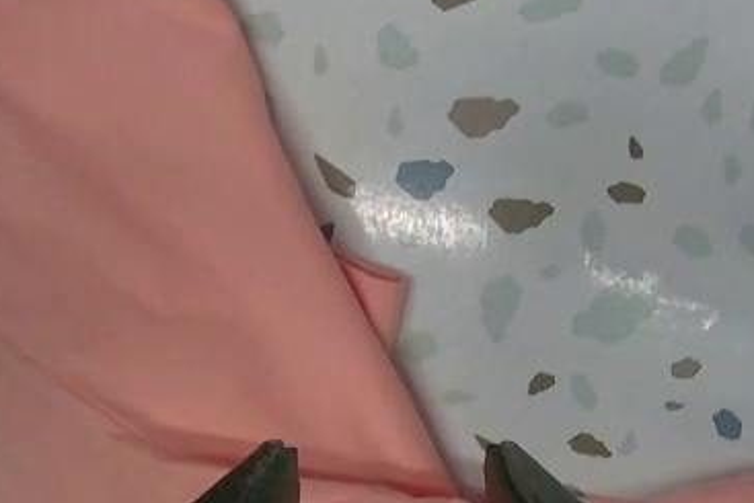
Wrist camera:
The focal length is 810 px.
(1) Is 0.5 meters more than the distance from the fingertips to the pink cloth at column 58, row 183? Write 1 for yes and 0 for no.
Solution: 1
